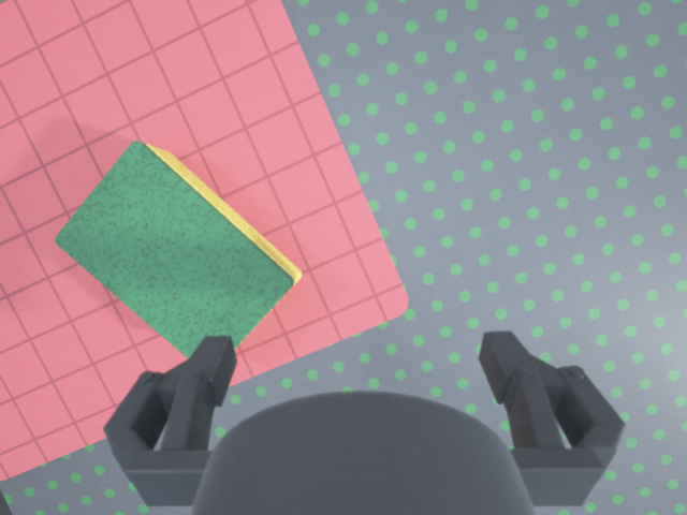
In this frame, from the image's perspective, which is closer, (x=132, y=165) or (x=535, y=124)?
(x=132, y=165)

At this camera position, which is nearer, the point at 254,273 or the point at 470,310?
the point at 254,273

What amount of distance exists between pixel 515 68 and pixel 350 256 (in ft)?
0.45

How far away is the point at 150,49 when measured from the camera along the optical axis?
195mm

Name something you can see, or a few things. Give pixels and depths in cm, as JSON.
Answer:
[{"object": "sponge", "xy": [175, 251], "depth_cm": 17.5}]

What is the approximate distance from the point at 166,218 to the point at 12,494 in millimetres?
224

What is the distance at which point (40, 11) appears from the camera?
195mm

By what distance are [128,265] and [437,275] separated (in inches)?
6.54

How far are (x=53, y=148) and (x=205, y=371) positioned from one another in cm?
17.7

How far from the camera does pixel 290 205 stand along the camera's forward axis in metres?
0.20

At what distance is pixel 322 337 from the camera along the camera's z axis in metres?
0.21

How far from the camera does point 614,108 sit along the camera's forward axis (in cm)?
19.2

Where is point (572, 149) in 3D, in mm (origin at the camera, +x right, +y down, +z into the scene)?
(128, -60, 195)

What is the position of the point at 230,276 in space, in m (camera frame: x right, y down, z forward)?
(-0.057, 0.009, 0.175)

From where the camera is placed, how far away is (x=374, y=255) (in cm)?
20.3

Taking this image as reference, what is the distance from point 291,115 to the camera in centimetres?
19.6

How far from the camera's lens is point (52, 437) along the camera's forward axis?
222 mm
